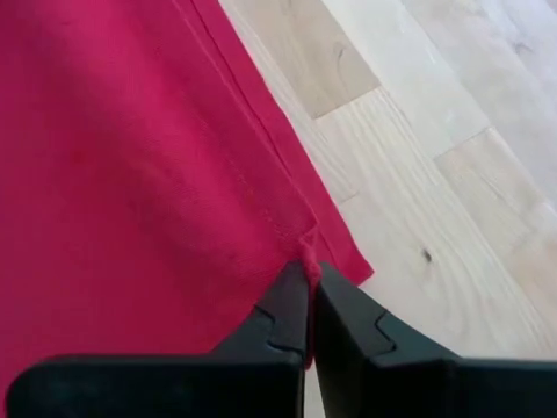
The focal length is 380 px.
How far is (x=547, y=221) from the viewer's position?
0.677ft

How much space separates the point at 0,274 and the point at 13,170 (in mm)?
46

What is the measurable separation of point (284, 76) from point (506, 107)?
0.431 feet

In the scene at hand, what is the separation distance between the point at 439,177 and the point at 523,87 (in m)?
0.086

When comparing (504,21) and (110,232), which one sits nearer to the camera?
(110,232)

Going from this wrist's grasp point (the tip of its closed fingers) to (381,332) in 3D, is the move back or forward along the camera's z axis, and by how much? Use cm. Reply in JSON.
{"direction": "back", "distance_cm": 4.3}

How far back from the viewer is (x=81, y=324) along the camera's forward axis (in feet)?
0.521

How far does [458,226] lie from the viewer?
0.198m

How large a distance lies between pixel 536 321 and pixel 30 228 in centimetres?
24.6

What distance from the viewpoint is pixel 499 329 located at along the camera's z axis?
0.615 ft

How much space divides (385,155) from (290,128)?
5.3cm

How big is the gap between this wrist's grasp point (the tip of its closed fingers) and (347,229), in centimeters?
8.3

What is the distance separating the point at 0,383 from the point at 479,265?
224 millimetres

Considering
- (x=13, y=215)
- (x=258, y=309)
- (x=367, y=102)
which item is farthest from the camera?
(x=367, y=102)

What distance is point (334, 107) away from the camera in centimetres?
20.6

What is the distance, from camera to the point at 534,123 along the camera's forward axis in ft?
0.727

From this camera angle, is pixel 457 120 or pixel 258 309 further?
pixel 457 120

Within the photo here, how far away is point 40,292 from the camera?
6.26 inches

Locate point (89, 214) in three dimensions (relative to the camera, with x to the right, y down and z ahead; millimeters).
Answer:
(-85, 2, 169)

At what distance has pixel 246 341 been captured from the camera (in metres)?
0.062

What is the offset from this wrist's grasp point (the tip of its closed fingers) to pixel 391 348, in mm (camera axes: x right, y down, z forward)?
(9, 3, -49)

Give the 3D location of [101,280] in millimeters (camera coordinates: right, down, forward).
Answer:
(-78, 31, 164)

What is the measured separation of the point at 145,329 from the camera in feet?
0.533

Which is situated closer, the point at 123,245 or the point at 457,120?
the point at 123,245

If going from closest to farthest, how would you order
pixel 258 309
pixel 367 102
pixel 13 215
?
pixel 258 309, pixel 13 215, pixel 367 102

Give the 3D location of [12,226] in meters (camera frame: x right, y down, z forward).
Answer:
(-0.116, 0.008, 0.162)

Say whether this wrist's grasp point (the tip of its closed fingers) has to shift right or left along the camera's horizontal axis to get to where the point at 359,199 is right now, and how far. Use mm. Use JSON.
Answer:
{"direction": "right", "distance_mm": 32}
